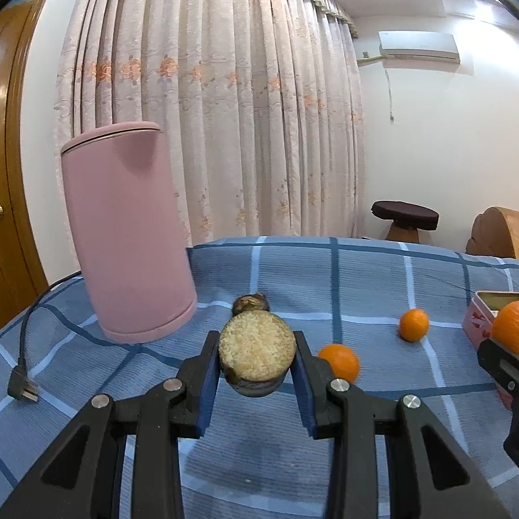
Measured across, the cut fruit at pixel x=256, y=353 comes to 1.3 in.
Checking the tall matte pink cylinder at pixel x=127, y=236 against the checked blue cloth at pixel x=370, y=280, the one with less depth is the tall matte pink cylinder.
